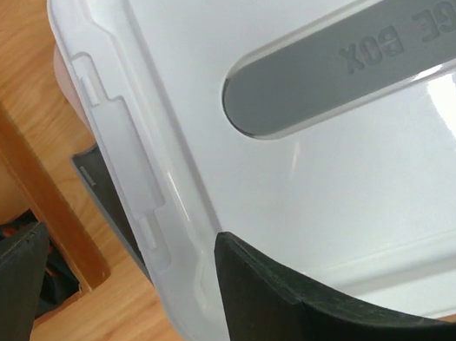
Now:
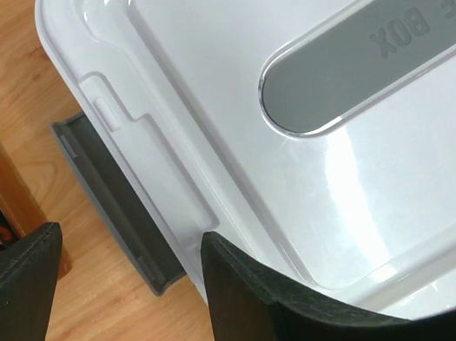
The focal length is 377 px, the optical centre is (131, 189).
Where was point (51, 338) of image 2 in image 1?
[95, 339]
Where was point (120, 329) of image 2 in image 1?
[157, 330]
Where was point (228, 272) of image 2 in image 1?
on the gripper
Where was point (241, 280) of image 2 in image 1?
on the gripper
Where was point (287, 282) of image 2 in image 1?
on the gripper
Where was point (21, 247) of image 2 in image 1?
on the gripper
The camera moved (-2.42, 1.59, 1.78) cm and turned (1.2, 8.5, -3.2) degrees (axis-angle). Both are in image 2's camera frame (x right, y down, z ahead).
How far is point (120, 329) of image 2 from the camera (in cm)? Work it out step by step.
In image 1: (157, 330)
Lens distortion: small
Without the rotation = (157, 330) rotated by (-1.2, -8.5, 3.2) degrees = (93, 339)
Shift in x = 93 - 120 = -27 px
Pixels from centre = 93 - 131 = -38 px
Depth = (focal length * move right - pixels from centre * move ahead) / shift = (377 * (-2.42) - (-38) * 1.78) / (-27) = (-912.34 - (-67.64)) / (-27) = -844.7 / (-27) = 31.3 cm
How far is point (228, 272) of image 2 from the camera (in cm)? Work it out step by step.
In image 1: it moves with the camera, so can't triangulate
Estimated depth ~ 10.7 cm
